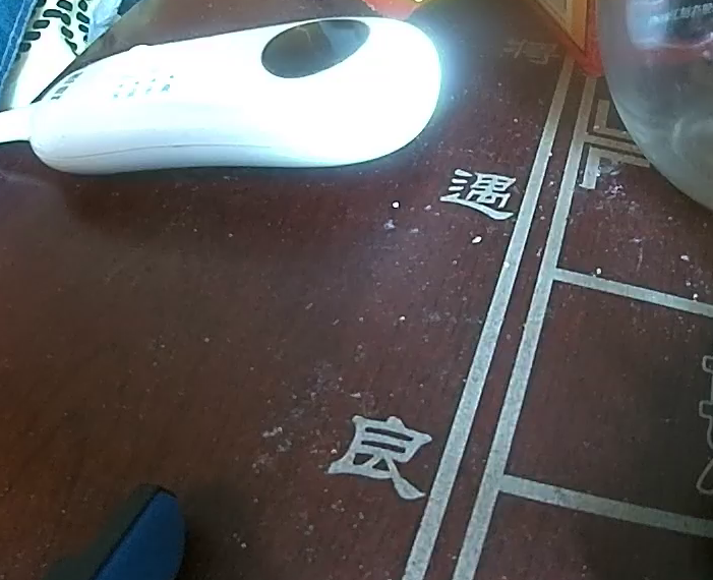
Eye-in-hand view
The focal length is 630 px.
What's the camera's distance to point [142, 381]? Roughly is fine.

13 cm

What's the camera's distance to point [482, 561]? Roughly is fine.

10 cm

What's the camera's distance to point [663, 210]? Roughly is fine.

14 cm

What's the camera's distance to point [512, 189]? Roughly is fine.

15 cm

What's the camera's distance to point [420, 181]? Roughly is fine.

16 cm

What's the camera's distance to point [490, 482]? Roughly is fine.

11 cm

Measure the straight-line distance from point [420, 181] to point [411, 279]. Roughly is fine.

3 cm

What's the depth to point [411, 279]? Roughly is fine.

14 cm

